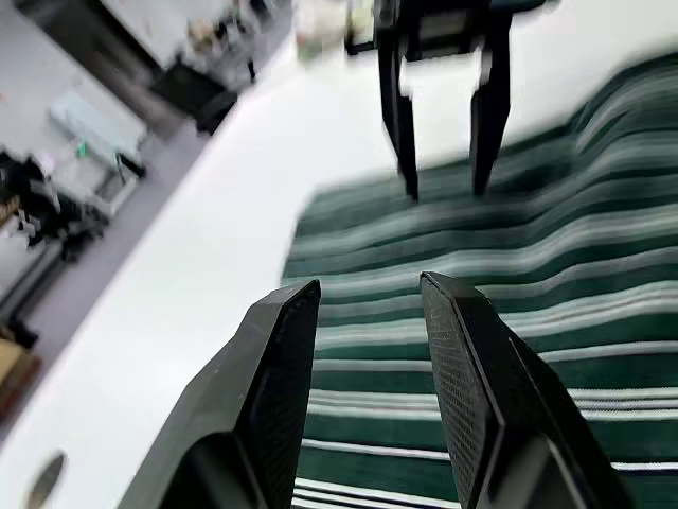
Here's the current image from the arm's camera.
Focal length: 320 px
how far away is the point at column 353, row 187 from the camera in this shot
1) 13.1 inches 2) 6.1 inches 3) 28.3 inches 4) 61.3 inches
1
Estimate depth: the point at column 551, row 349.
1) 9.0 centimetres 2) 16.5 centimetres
2
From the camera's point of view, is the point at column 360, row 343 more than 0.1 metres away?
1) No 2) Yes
2
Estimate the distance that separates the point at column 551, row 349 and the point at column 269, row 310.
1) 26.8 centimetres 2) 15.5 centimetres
2
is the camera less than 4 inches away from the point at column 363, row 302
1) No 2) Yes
1
